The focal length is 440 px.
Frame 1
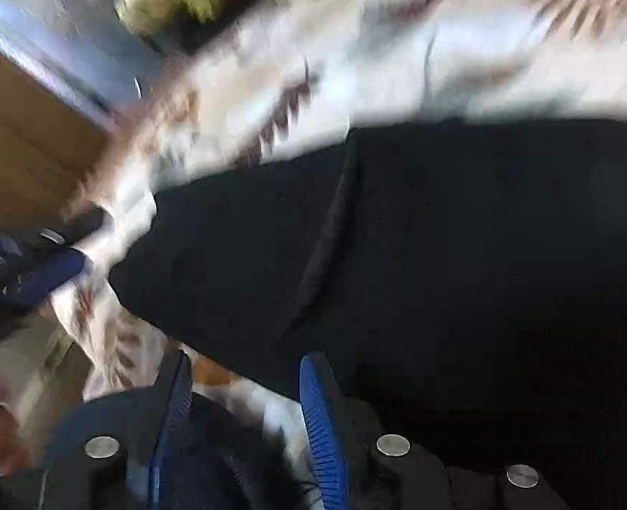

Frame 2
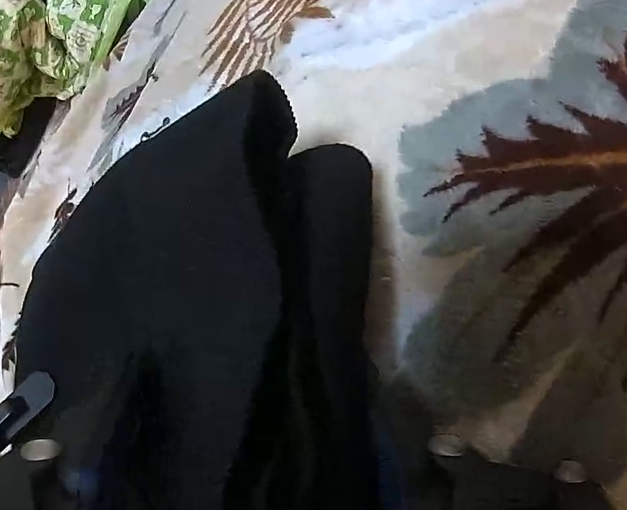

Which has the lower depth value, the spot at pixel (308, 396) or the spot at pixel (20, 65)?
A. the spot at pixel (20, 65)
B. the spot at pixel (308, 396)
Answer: B. the spot at pixel (308, 396)
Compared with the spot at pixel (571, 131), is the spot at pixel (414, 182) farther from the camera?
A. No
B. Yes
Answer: B. Yes
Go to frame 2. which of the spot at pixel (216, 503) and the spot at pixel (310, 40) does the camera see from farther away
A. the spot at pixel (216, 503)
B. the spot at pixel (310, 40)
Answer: B. the spot at pixel (310, 40)
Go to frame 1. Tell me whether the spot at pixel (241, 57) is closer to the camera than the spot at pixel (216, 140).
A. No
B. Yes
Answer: A. No
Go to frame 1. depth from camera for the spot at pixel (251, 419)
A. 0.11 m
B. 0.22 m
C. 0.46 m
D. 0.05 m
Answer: B. 0.22 m
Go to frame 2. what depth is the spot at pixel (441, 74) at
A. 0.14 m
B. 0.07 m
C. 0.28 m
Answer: A. 0.14 m
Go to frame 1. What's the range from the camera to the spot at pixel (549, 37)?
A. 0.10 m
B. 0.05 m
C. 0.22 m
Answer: C. 0.22 m
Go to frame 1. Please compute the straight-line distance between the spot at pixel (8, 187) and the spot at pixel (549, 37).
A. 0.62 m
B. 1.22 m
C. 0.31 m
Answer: B. 1.22 m
